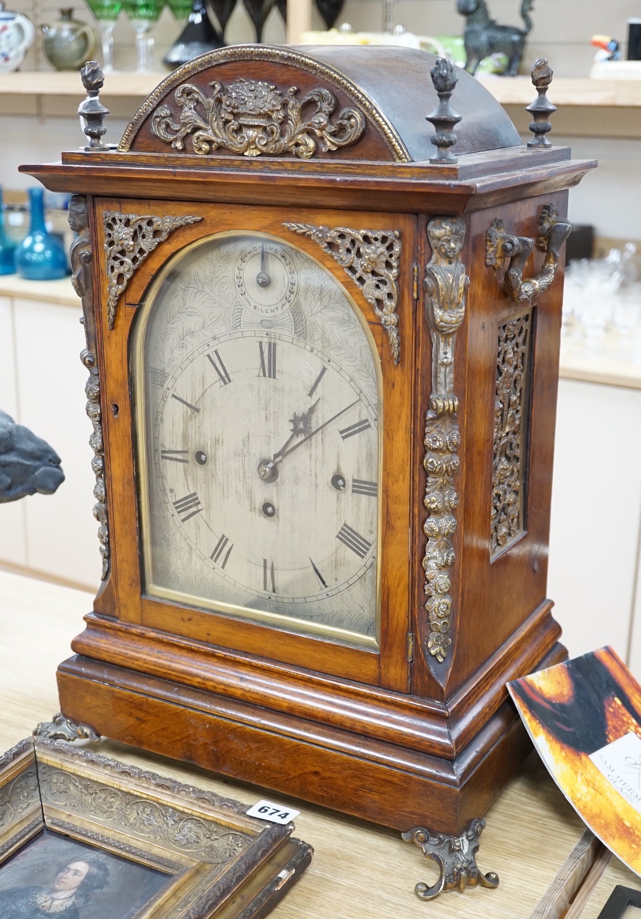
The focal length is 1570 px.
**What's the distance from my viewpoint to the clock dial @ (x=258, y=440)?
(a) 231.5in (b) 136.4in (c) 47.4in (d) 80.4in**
(c) 47.4in

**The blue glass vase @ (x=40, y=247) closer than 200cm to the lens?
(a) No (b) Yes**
(a) No

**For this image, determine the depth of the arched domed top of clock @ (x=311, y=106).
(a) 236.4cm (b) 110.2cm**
(b) 110.2cm

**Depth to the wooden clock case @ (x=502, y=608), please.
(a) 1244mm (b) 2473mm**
(a) 1244mm

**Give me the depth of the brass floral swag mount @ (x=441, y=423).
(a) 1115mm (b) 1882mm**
(a) 1115mm

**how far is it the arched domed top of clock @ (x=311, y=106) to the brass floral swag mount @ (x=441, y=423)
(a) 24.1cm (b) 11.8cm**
(a) 24.1cm

